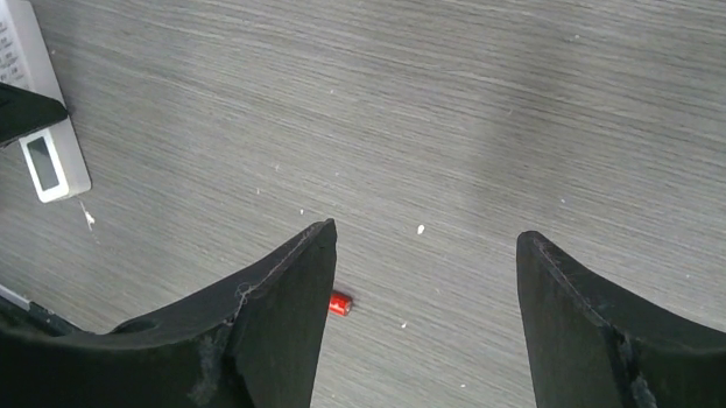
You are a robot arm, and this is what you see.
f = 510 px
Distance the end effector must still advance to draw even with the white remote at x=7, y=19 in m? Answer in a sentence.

The approach-axis offset between the TCP and the white remote at x=7, y=19 is 0.24 m.

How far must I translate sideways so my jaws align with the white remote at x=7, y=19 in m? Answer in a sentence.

Compared with the fingertips, the white remote at x=7, y=19 sits off to the side by 0.31 m to the left.

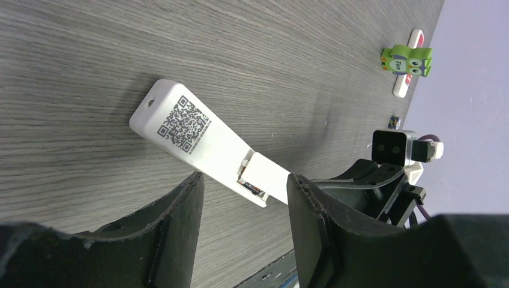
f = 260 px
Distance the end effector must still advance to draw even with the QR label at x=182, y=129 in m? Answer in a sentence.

The approach-axis offset between the TCP and the QR label at x=182, y=129 is 0.02 m.

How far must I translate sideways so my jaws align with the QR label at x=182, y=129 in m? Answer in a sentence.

Compared with the fingertips, the QR label at x=182, y=129 sits off to the side by 0.04 m to the left.

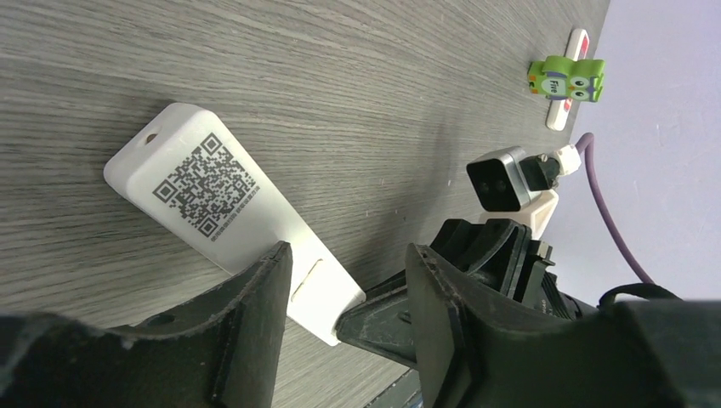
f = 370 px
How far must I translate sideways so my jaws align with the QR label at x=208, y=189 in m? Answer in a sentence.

Compared with the fingertips, the QR label at x=208, y=189 sits off to the side by 0.04 m to the left.

